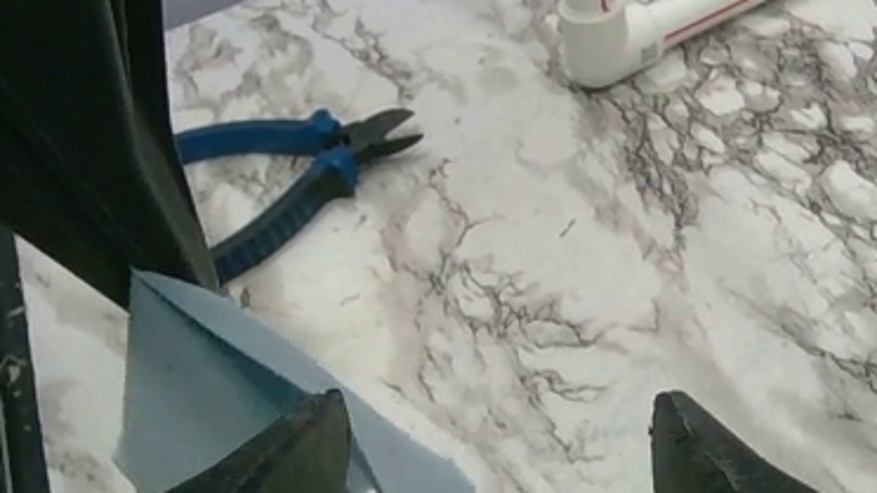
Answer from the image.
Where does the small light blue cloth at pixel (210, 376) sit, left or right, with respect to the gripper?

Left

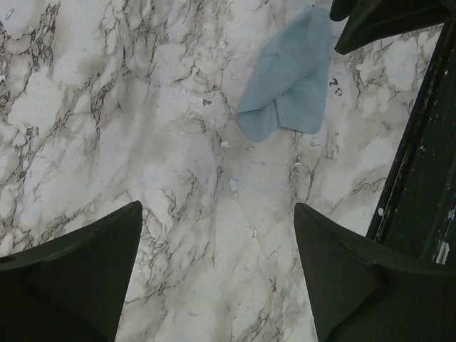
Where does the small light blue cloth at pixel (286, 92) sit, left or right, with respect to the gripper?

Right

